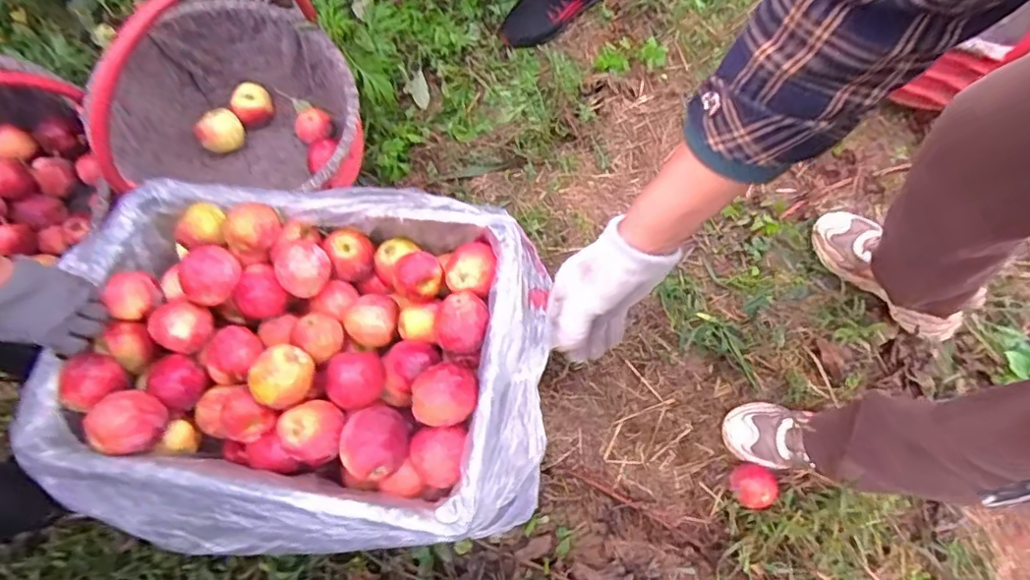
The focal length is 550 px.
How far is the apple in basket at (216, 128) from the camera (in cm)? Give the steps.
Endpoints: (194, 131), (245, 131)
Real size ≈ 9.0 cm
Size in the image = 245 - 194 = 51 px
Distance = focal length * real size / size in the image = 550 * 9.0 / 51 = 97.1 cm
